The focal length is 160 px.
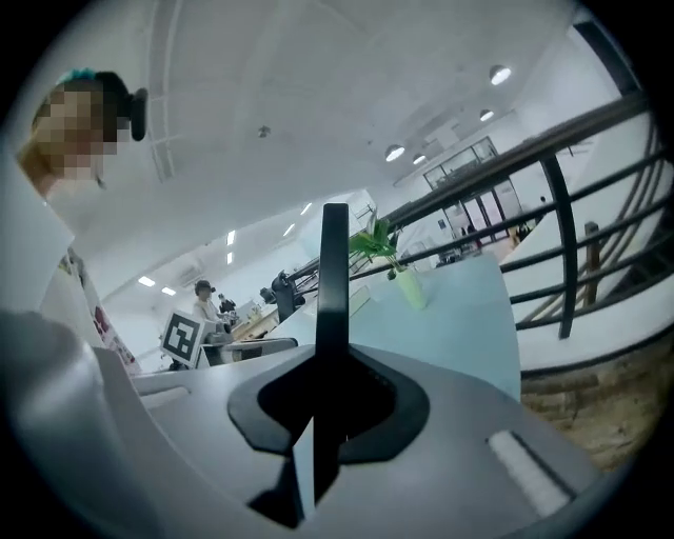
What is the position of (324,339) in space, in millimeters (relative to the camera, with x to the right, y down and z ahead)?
(-6, 41, 83)

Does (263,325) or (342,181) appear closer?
(263,325)

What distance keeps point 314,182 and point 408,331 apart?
3566 millimetres

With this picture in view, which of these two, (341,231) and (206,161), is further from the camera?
(206,161)

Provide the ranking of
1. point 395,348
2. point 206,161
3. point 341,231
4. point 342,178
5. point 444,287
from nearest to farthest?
point 341,231 → point 395,348 → point 444,287 → point 206,161 → point 342,178

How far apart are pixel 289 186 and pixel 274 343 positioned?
321.9 cm

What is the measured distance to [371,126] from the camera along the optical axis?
318.3cm

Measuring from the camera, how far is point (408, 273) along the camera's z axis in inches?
15.87

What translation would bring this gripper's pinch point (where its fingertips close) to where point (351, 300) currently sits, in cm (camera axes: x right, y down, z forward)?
(7.1, 9.1, 52.4)

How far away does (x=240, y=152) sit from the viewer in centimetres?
202.7

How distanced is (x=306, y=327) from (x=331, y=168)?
3794 mm

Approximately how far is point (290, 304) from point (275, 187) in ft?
7.37

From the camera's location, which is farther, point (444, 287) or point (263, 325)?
point (263, 325)

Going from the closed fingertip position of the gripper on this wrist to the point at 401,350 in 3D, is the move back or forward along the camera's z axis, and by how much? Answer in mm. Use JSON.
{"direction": "forward", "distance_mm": 217}

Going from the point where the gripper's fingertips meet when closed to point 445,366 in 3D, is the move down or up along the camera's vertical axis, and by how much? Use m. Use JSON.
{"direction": "down", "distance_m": 0.129}

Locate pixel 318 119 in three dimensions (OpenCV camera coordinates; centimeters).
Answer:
(-32.9, -285.1, 242.7)

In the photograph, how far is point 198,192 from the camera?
5.777 ft

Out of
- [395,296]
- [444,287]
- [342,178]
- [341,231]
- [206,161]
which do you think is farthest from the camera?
[342,178]

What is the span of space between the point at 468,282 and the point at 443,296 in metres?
0.08

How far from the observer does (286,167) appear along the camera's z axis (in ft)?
8.86

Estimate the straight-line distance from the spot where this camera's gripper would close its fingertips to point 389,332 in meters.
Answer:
0.37

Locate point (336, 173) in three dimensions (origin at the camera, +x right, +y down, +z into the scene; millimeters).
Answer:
(26, -2308, 3628)

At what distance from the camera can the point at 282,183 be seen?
272.2 cm

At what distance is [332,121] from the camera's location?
103.26 inches

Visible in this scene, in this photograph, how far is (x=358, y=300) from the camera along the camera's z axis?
0.65 m

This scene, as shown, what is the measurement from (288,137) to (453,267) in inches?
135.03

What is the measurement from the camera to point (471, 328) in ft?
0.82
